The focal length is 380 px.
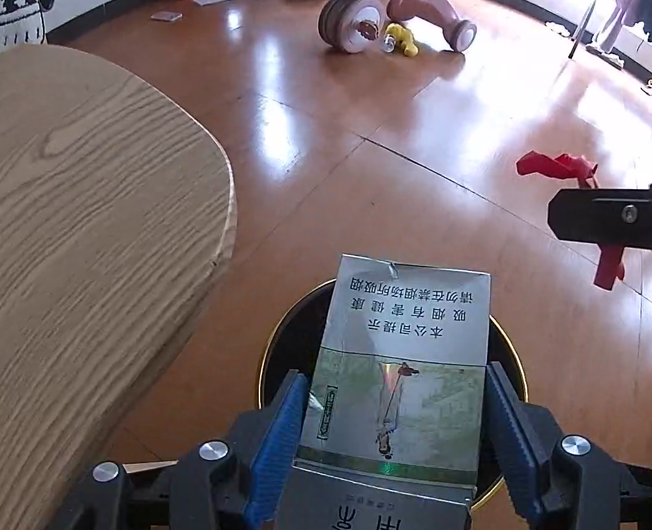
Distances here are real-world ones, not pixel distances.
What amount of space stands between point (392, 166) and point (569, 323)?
1.744ft

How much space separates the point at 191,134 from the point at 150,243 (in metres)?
0.071

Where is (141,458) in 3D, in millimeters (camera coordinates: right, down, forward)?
(-287, 278, 473)

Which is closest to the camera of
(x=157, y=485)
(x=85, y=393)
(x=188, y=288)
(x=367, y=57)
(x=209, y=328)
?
(x=157, y=485)

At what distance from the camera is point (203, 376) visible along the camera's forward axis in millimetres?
560

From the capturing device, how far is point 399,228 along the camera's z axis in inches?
29.97

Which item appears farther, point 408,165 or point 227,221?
point 408,165

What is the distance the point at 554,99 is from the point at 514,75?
0.653 ft

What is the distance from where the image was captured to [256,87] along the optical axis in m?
1.034

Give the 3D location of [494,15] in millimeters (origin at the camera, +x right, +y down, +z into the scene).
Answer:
(997, -1624, 1907)

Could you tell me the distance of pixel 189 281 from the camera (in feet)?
0.454

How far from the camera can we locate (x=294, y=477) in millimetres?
107

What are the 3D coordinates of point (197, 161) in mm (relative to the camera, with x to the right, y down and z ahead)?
(-64, -50, 175)

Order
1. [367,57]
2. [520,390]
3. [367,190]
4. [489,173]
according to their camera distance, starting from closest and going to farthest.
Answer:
[520,390] < [367,190] < [489,173] < [367,57]

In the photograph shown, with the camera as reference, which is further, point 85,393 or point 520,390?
point 520,390

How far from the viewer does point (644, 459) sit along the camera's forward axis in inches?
19.08

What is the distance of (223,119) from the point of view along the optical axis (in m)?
0.931

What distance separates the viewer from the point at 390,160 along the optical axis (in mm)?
884

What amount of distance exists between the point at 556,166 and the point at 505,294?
0.621 meters

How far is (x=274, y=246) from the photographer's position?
710mm

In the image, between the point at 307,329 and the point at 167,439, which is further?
the point at 167,439

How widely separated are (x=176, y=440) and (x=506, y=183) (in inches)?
36.11

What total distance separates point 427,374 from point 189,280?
91 millimetres
